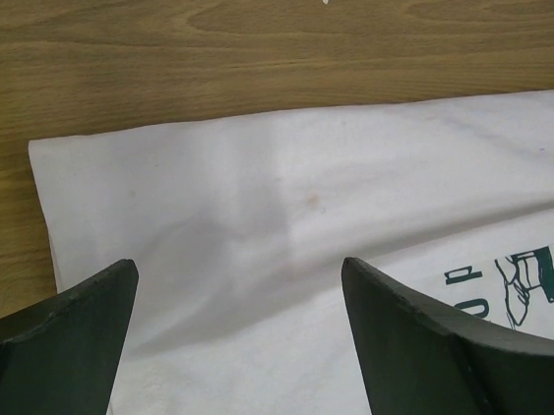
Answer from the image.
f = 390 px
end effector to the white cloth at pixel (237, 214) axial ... 7 cm
